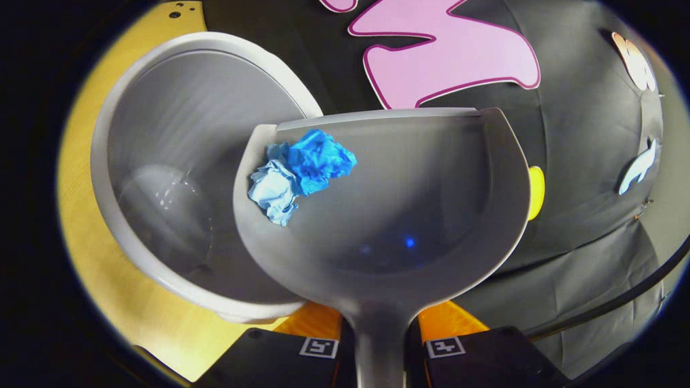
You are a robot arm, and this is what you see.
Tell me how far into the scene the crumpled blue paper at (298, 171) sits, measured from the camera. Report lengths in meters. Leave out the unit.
0.151
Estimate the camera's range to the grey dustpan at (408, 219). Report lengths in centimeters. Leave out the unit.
14.7
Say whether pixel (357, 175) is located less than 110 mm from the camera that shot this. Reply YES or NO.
NO.
